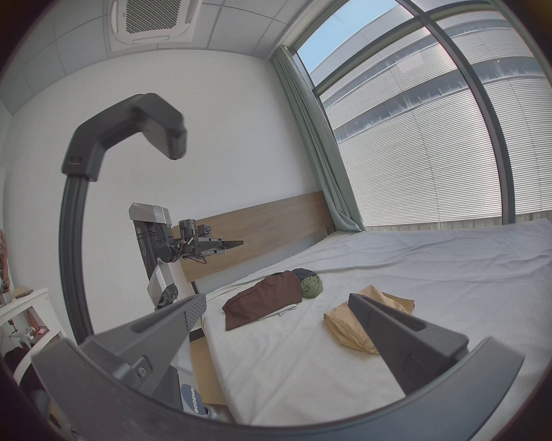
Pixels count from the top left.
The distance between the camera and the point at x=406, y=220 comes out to 1.1 m.
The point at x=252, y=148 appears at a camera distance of 1.3 m.
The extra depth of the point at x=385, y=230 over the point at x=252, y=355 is 0.8 m.
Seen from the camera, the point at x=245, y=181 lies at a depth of 1.2 m.
